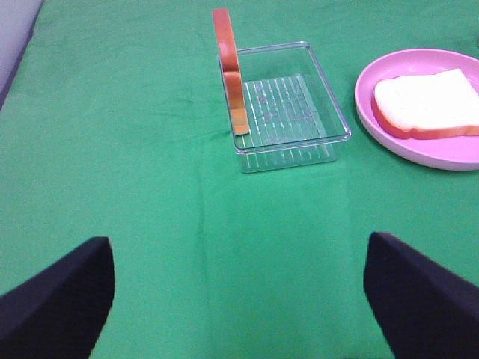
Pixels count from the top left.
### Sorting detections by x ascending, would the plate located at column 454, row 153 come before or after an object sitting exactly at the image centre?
after

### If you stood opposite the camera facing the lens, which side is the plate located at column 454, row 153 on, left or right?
left

